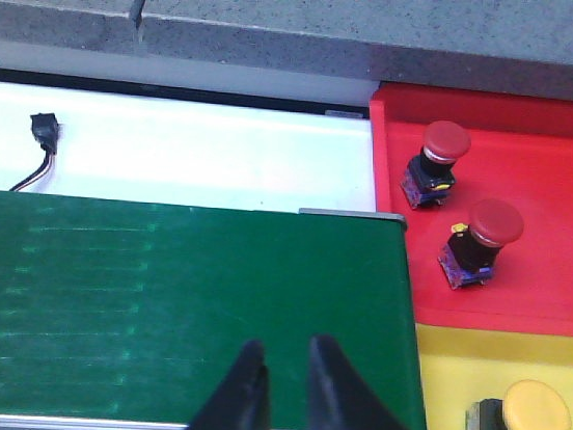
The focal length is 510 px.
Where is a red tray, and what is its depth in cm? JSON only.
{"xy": [545, 156], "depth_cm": 51.1}
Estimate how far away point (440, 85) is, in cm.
47.1
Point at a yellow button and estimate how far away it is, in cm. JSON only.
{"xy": [536, 414], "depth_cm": 29.3}
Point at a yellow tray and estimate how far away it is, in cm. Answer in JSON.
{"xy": [471, 366], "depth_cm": 38.4}
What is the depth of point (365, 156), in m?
0.495
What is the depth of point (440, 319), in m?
0.370
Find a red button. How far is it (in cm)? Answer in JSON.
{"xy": [497, 222], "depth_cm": 36.4}
